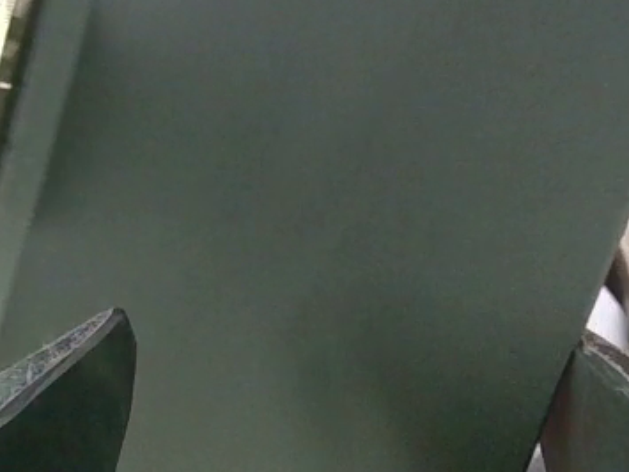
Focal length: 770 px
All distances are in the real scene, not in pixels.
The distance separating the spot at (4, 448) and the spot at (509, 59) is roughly 117 mm.
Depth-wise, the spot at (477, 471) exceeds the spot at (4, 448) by 61 mm.
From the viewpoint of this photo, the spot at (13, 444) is 94 mm away.
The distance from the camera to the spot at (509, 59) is 155 mm.
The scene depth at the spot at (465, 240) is 158 mm.
